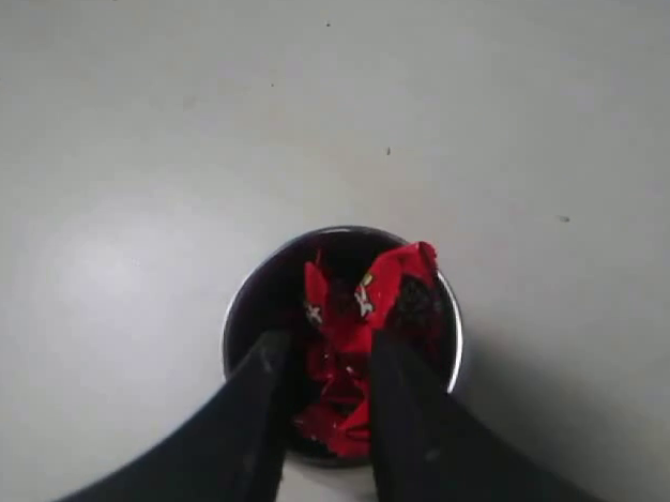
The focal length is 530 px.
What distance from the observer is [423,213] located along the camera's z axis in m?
0.237

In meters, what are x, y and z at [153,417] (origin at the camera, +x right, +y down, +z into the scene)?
(-0.075, 0.069, 0.222)

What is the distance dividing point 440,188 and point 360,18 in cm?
12.4

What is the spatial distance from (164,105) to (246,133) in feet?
0.194

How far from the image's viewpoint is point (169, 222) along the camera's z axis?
264 mm

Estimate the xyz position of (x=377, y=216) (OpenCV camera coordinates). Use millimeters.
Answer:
(19, -16, 241)

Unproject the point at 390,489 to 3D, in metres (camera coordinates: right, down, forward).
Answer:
(0.010, 0.042, 0.095)

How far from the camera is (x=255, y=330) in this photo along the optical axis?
0.157 meters

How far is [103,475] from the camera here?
0.216 meters

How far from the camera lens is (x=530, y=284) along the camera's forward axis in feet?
0.701

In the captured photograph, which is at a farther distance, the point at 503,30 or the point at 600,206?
the point at 503,30

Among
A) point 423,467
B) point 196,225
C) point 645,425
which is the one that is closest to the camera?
point 423,467

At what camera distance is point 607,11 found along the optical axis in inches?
10.36

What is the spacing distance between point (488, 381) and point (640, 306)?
0.210ft

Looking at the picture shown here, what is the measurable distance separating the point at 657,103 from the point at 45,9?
38.7 centimetres

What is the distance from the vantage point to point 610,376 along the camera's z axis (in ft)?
0.636

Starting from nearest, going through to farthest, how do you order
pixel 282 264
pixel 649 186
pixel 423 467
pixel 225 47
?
pixel 423 467 < pixel 282 264 < pixel 649 186 < pixel 225 47

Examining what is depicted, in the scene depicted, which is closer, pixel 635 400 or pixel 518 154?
pixel 635 400

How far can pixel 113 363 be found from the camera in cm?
23.7

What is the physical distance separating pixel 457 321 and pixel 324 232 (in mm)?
47

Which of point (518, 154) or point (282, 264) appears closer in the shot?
point (282, 264)

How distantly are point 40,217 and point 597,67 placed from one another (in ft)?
0.959

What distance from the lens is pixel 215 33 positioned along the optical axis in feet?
1.046
